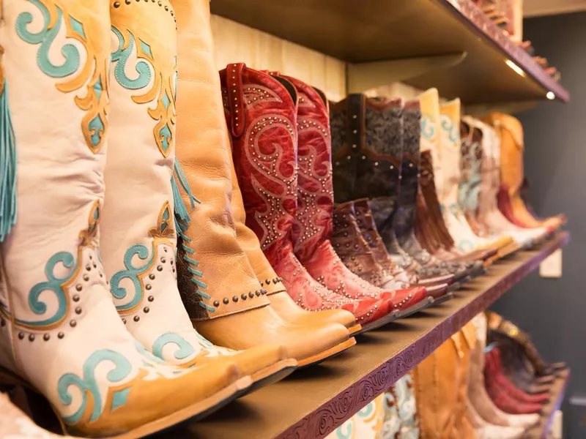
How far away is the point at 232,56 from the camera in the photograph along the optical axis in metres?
1.34

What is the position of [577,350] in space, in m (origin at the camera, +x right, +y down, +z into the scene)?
(1.45, 0.67, 3.50)

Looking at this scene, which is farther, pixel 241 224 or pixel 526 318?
pixel 526 318

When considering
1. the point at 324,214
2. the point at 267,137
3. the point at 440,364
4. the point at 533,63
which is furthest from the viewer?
the point at 533,63

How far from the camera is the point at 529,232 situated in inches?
92.8

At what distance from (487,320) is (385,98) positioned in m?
1.74

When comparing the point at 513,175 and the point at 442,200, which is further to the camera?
the point at 513,175

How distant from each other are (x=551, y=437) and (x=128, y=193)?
2777 millimetres

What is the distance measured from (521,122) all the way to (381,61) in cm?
196

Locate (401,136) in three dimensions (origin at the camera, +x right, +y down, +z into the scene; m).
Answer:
(0.22, -0.17, 1.40)

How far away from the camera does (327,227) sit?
1.12m

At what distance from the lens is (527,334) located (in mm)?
3576

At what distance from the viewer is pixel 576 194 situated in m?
3.46

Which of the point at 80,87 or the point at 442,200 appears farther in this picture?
the point at 442,200

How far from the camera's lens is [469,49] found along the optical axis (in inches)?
69.9

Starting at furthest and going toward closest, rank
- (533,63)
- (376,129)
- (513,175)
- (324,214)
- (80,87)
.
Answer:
1. (513,175)
2. (533,63)
3. (376,129)
4. (324,214)
5. (80,87)

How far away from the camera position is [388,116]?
53.5 inches

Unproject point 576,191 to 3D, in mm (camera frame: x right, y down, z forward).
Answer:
(1426, -142, 3461)

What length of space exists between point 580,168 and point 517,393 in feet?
4.62

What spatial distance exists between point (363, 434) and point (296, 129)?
1.94ft

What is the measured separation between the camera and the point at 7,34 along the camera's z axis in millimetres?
519

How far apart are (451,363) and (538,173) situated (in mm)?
2062

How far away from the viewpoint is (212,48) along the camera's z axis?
805mm
